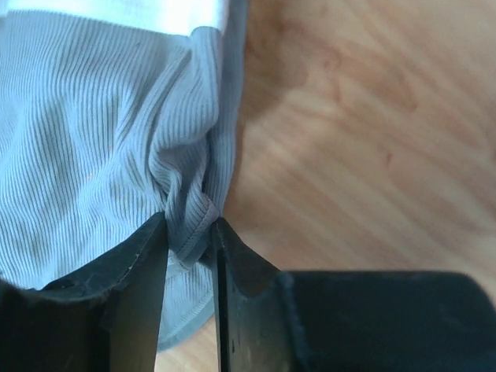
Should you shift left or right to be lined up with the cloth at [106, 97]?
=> Left
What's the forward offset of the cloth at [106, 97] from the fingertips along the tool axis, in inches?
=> Approx. 1.4 in
